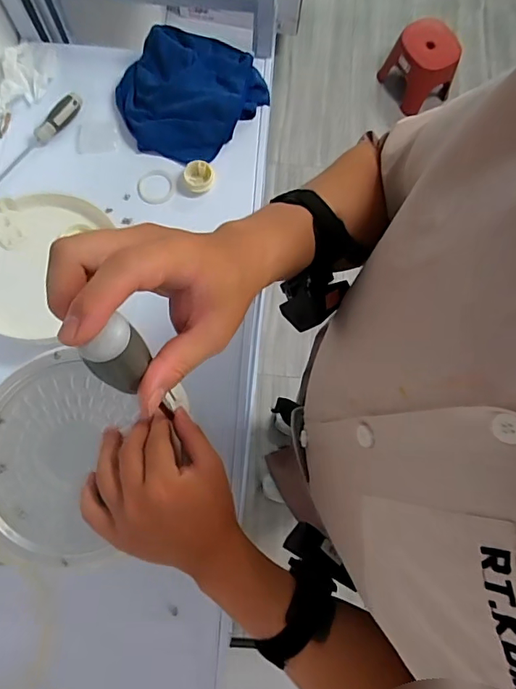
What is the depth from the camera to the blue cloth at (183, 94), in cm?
70.6
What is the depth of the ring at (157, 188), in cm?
69.6
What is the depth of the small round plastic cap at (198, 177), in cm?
68.3
